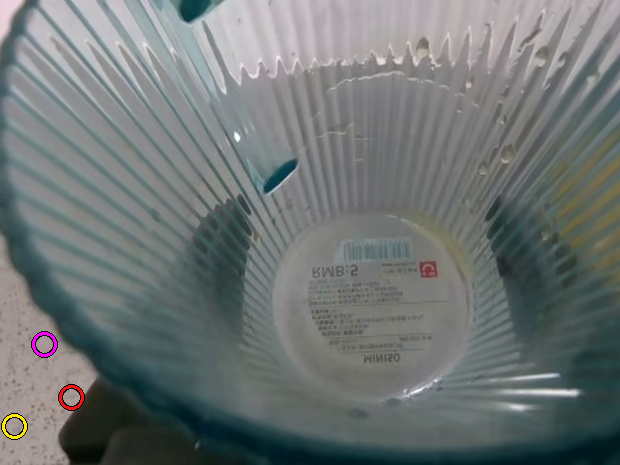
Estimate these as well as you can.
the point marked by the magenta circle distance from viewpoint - 0.376 m
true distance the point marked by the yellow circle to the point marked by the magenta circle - 0.068 m
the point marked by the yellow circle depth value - 0.362 m
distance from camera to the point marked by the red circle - 0.355 m
